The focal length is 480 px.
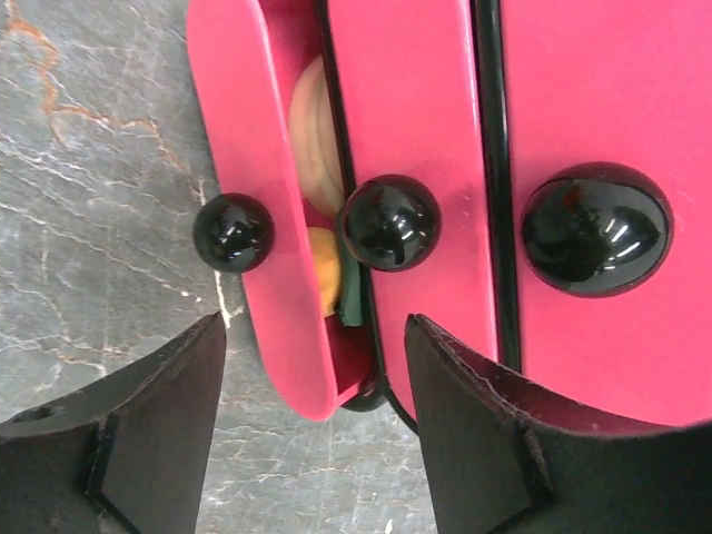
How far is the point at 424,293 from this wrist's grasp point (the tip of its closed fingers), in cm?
3.8

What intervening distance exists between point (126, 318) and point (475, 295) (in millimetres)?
134

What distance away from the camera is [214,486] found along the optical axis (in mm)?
224

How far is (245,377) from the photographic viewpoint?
0.230 meters

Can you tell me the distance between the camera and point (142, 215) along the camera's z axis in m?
0.187

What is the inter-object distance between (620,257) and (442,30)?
0.238 ft

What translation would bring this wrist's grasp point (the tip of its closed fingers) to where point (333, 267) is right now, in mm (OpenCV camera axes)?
(4, -17, 31)

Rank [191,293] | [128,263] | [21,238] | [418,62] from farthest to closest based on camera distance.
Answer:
[191,293] > [128,263] > [21,238] > [418,62]

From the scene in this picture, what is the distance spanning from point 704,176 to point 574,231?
0.030 metres

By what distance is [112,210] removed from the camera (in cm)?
17.8

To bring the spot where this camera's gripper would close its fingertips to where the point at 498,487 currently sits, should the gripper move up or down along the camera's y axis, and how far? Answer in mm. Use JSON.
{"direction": "down", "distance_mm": 17}

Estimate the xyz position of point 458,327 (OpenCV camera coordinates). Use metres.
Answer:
(0.032, 0.019, 0.155)

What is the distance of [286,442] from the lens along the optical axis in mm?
253

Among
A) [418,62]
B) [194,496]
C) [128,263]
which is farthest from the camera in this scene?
[128,263]

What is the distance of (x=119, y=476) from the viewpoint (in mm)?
69

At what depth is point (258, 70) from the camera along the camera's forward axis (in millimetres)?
153

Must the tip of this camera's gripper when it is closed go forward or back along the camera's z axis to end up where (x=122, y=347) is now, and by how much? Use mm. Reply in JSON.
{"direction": "forward", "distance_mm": 37}

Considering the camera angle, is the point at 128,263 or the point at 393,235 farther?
the point at 128,263

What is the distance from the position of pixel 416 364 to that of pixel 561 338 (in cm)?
4.2

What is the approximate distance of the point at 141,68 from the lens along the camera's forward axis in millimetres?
181

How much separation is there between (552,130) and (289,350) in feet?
0.413

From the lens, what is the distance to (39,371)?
0.540 ft

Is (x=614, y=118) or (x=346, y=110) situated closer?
(x=614, y=118)

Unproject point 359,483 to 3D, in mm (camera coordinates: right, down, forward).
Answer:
(2, 135, 300)

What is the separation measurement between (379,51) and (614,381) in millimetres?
113

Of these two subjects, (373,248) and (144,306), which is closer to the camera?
(373,248)

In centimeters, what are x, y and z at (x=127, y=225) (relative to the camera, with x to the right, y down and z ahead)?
(-9.0, -1.6, 18.3)
